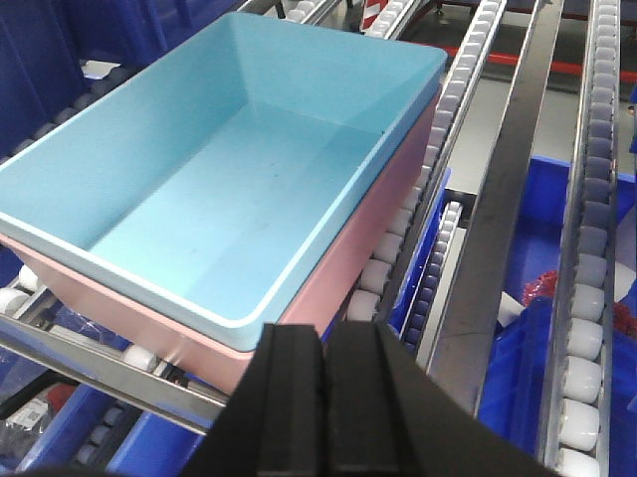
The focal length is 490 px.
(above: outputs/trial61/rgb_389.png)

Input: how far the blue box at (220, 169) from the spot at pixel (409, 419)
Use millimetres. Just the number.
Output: 424
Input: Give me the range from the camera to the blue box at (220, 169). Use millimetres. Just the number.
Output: 479
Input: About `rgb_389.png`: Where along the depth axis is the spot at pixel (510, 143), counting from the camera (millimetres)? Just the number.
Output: 483
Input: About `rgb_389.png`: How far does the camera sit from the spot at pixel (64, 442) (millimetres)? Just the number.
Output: 784
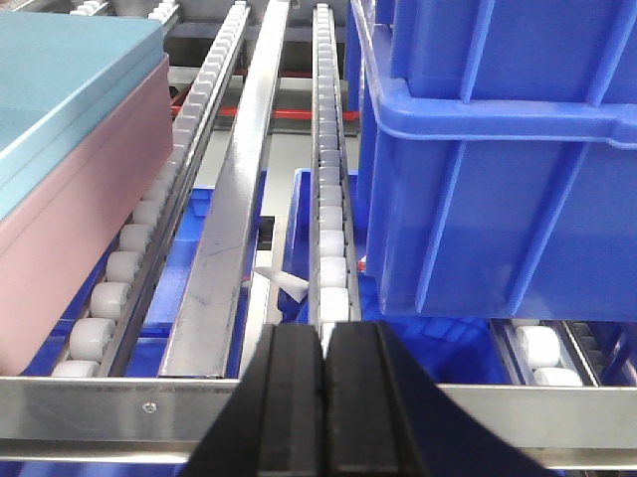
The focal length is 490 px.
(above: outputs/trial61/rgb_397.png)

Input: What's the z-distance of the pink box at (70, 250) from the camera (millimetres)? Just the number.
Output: 342
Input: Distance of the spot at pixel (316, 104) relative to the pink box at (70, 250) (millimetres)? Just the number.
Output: 411
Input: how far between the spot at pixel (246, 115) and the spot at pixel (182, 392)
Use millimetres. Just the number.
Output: 393
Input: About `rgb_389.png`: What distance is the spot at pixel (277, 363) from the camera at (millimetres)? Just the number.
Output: 99
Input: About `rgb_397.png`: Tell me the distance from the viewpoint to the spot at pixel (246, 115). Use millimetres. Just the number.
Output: 605
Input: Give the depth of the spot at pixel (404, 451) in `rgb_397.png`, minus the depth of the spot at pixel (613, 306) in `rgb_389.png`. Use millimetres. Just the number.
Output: -320
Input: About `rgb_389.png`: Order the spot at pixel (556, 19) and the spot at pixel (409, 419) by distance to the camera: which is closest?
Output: spot at pixel (409, 419)
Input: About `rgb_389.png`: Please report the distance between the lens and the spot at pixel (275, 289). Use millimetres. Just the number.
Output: 271
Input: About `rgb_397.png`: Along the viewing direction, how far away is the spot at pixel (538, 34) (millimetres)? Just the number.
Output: 244
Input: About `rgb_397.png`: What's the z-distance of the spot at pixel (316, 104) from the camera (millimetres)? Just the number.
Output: 670
